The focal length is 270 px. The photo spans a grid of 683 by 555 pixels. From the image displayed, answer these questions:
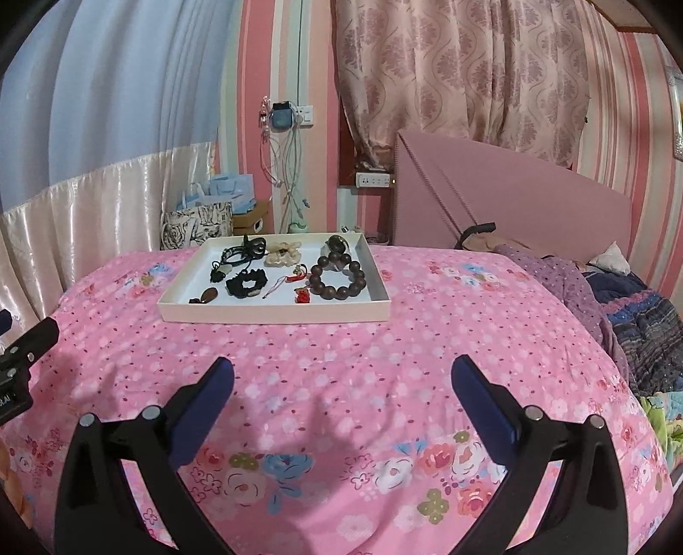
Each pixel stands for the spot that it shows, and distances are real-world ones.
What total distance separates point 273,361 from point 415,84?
1.099 m

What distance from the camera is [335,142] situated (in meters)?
0.997

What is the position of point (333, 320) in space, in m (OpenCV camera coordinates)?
(-0.011, 0.055, 0.339)

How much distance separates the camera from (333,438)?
0.664 feet

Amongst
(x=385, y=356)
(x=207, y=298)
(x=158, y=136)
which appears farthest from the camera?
(x=158, y=136)

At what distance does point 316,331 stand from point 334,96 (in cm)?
98.0

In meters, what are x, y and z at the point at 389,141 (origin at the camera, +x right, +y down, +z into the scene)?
(0.204, -0.578, 1.015)

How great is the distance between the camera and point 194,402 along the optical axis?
0.072m

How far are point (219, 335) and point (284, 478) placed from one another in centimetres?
20.4

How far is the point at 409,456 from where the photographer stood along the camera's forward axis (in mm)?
184

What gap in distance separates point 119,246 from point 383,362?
72.0 cm

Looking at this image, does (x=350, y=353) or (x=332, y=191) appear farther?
(x=332, y=191)

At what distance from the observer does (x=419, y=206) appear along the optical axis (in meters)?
1.004

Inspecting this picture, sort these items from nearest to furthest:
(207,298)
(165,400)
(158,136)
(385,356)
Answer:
1. (165,400)
2. (385,356)
3. (207,298)
4. (158,136)

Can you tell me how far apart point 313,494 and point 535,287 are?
1.668 feet

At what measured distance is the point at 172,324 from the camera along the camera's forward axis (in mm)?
320

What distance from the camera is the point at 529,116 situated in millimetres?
879

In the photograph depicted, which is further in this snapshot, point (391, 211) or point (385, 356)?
point (391, 211)

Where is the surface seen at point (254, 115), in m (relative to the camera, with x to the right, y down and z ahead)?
(-0.366, -0.678, 0.923)

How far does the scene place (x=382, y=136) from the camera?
100.4 centimetres

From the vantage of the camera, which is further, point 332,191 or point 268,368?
point 332,191

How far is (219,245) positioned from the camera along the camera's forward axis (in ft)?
1.675

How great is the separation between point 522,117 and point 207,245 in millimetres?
1415
